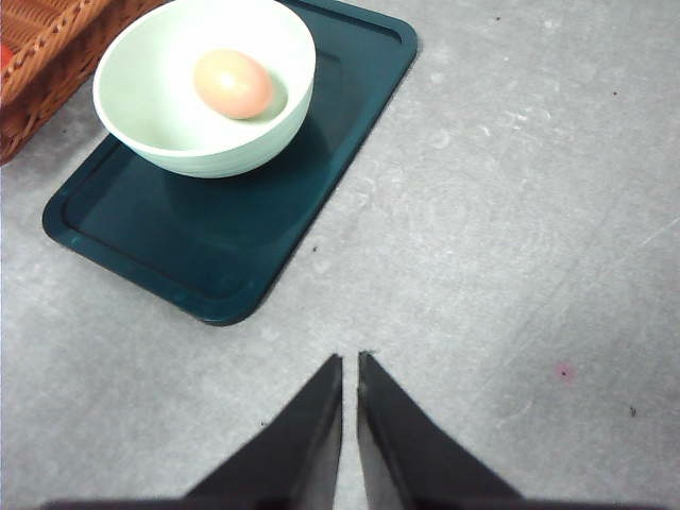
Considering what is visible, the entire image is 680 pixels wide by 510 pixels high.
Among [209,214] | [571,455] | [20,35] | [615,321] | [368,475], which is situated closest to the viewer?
[368,475]

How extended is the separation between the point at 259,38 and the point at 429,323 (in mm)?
220

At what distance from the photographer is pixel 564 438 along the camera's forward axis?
24.6 cm

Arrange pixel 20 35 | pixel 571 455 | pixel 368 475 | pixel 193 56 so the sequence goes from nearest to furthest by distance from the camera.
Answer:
pixel 368 475
pixel 571 455
pixel 193 56
pixel 20 35

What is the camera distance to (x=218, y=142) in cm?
33.1

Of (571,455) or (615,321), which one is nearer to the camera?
(571,455)

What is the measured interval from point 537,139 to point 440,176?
72 mm

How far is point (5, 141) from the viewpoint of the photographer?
1.080ft

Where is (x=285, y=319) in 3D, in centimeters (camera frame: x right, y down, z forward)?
(-3.8, 3.9, 28.2)

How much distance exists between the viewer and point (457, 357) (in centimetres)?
26.7

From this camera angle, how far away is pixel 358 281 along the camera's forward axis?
0.951 feet

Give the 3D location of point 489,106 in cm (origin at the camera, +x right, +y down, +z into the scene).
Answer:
(9.9, -10.4, 34.1)

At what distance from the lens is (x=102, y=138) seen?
0.35m

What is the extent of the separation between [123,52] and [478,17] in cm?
26.2

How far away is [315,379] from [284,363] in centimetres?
16.9

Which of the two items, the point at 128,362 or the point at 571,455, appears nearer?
the point at 571,455

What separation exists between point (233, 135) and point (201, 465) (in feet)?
0.69

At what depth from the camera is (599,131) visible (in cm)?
32.7

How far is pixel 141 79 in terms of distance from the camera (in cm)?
31.4

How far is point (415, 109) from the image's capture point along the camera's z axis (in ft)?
1.13

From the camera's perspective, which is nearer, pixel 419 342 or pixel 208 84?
pixel 419 342

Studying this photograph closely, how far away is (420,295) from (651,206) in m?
0.16

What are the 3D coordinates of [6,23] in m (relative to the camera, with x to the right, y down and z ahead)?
(-0.270, -0.181, 0.376)
